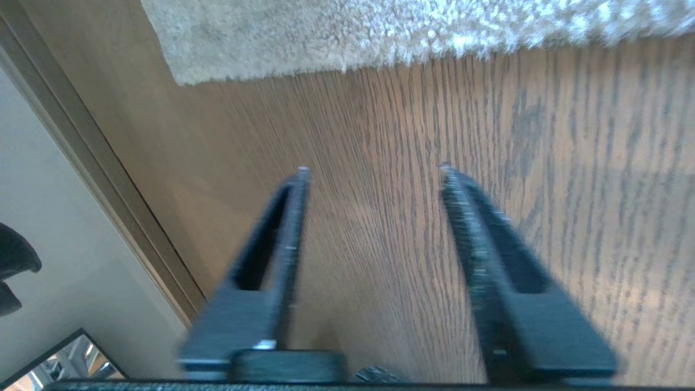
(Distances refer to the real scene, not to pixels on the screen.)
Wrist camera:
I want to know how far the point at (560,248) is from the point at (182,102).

~0.410 m

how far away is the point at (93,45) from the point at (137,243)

~0.428 m

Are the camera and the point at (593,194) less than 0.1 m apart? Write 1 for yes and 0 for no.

0

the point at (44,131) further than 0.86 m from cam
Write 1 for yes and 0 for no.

0

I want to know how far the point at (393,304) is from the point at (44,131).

~0.691 m

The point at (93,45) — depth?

~0.488 m

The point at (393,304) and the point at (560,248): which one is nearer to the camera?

the point at (560,248)

